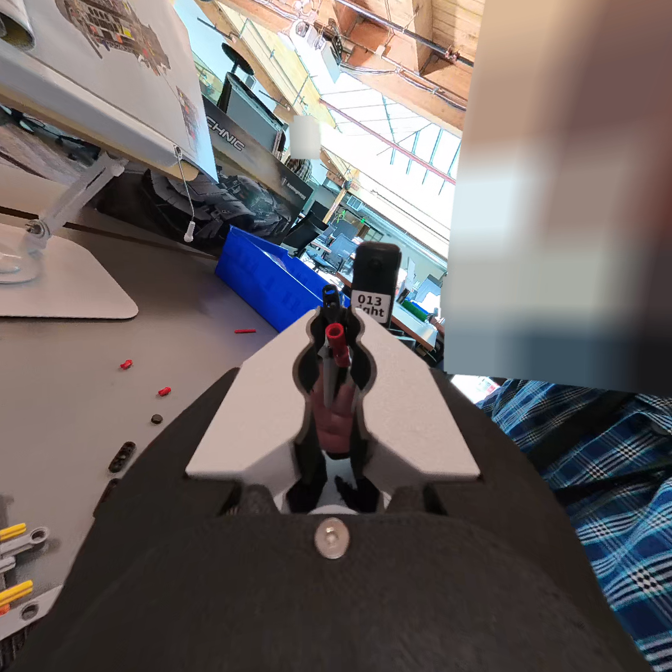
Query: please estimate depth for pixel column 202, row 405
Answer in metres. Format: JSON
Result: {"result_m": 0.079}
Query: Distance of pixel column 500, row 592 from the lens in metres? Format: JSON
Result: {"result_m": 0.043}
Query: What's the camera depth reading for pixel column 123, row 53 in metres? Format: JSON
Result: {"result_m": 0.260}
